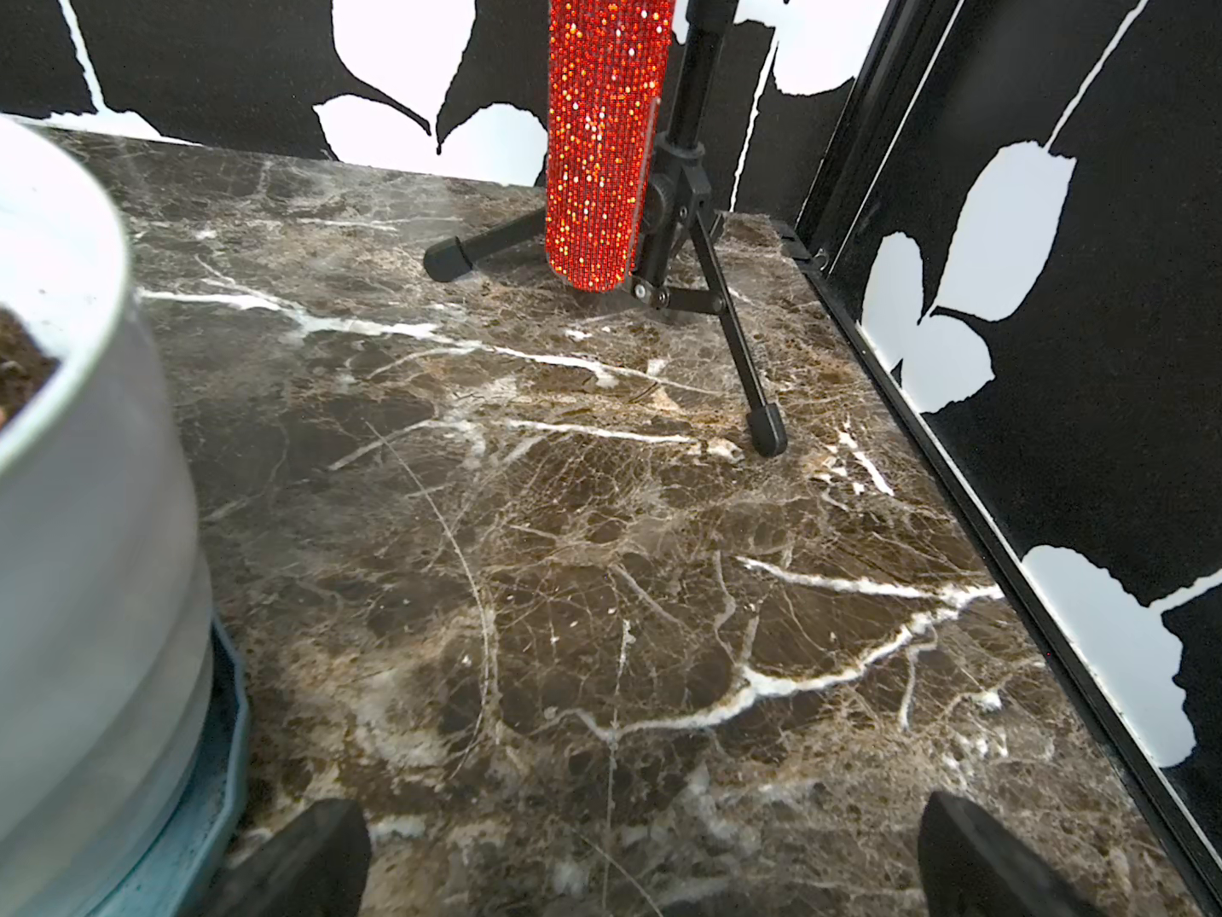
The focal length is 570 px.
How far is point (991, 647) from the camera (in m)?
0.224
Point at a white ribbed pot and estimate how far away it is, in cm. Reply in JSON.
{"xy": [20, 611], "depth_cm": 6.5}
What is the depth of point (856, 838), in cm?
17.0
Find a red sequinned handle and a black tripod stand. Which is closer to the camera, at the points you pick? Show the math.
Red sequinned handle: pixel (611, 2), depth ~ 16.4 cm
Black tripod stand: pixel (680, 212), depth ~ 25.7 cm
Comparison: 16.4 < 25.7
Answer: red sequinned handle
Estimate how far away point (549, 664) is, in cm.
18.2
